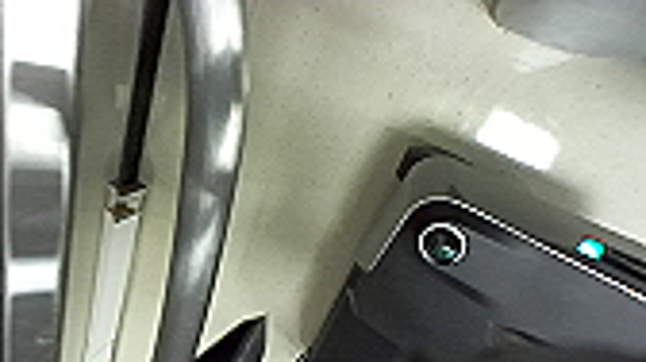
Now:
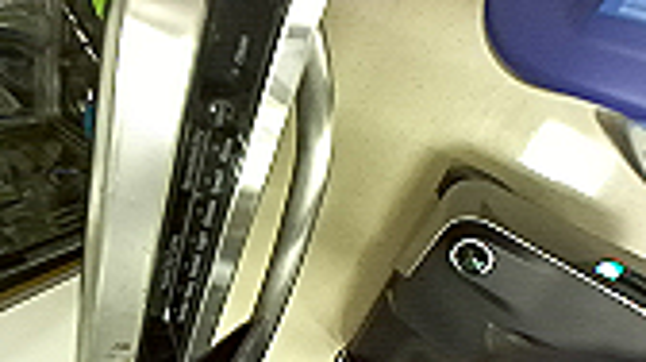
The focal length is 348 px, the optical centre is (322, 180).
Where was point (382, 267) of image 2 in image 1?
[342, 263]
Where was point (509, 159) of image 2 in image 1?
[470, 136]
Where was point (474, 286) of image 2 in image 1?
[447, 278]
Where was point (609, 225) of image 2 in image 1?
[575, 202]
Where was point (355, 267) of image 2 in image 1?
[312, 263]
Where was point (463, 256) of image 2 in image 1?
[432, 243]
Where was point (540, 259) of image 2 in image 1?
[517, 241]
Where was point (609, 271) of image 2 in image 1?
[590, 250]
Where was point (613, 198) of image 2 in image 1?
[576, 173]
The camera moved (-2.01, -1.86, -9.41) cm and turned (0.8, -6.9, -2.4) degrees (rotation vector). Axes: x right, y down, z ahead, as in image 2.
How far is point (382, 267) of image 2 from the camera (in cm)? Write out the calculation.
In image 1: (342, 263)
Lens distortion: small
Without the rotation = (342, 263) rotated by (-0.8, 6.9, 2.4) degrees = (381, 271)
Parallax in y = 271 - 267 = 4 px, too small to triangulate
Depth ≈ 90.2 cm
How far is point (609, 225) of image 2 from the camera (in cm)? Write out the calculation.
In image 1: (575, 202)
Lens distortion: small
Without the rotation = (575, 202) rotated by (-0.8, 6.9, 2.4) degrees = (645, 222)
Parallax in x = 645 - 609 = 36 px
Pixels from centre = 645 - 322 = 323 px
Depth = (focal length * move right - pixels from centre * move ahead) / parallax = (348 * (-2.01) - 323 * (-9.41)) / 36 = (-699.48 - (-3039.43)) / 36 = 2339.95 / 36 = 65.0 cm
